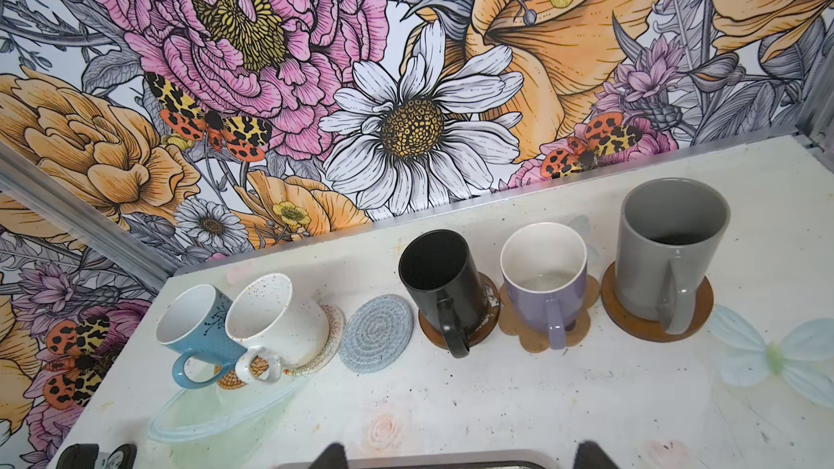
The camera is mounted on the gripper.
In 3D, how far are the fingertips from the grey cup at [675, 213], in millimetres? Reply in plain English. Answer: The straight-line distance between the gripper tips and the grey cup at [675, 213] is 326 mm.
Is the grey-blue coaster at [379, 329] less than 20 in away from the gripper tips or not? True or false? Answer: true
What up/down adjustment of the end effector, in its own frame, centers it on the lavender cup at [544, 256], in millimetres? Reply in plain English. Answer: In the end effector's frame, the vertical correction needed to align with the lavender cup at [544, 256] is 76 mm down.
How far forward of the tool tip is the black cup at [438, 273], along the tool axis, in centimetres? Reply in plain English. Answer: For the fingertips to be even with the black cup at [438, 273], the arm must advance 30.2 cm.
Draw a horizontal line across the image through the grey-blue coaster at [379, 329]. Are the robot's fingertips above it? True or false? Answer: False.
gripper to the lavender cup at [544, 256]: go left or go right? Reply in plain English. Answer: To center on the lavender cup at [544, 256], the arm must translate right.
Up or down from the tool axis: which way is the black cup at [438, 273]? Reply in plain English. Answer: For pointing at the black cup at [438, 273], the required vertical shift in gripper coordinates is down.
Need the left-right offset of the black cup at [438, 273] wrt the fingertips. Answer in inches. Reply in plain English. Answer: The arm's lateral step to align the jaws with the black cup at [438, 273] is 0.9 in left.
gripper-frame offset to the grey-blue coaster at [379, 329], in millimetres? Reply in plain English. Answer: The fingertips will meet the grey-blue coaster at [379, 329] after a gripper-frame move of 107 mm left, 184 mm down and 313 mm forward.
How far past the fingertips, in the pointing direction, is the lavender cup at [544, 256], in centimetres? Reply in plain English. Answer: The fingertips would draw level with the lavender cup at [544, 256] after a forward move of 29.5 cm.
